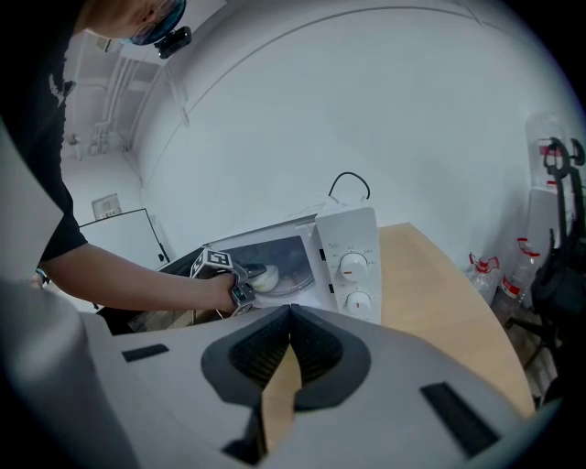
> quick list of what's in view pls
gripper jaws, microwave, person's arm, wooden table, plastic bottles, white wall
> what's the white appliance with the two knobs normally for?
heating food
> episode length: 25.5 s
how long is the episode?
The episode is 25.5 s long.
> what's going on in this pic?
A wrist or gripper camera looks past its dark jaws at a person reaching toward a white microwave on a wooden table, with plastic bottles off to the right.
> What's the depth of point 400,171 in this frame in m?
Around 0.519 metres.
